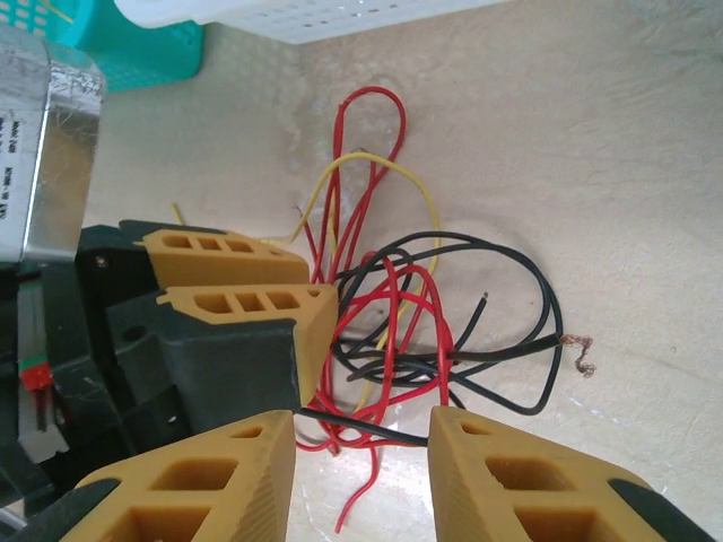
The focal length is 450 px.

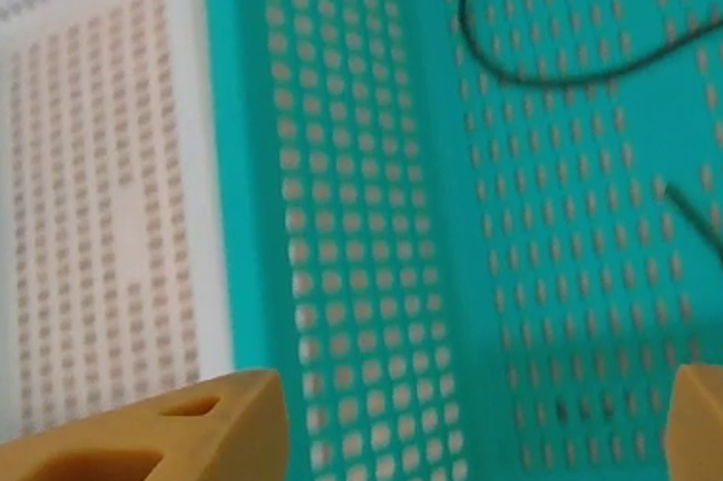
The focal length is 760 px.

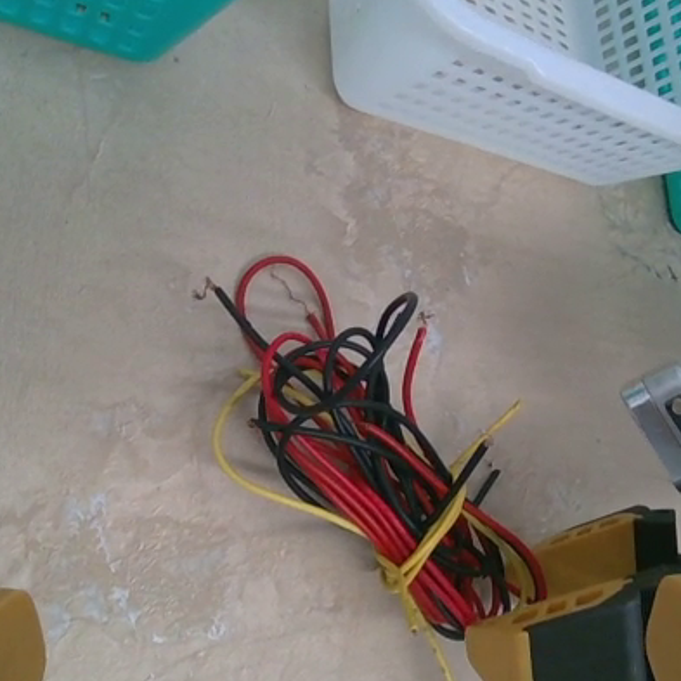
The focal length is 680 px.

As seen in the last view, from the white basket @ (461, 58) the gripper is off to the left.
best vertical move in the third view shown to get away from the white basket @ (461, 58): down
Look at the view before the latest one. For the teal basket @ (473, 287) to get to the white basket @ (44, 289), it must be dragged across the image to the left.
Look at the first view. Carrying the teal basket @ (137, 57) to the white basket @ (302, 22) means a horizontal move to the right in the frame.
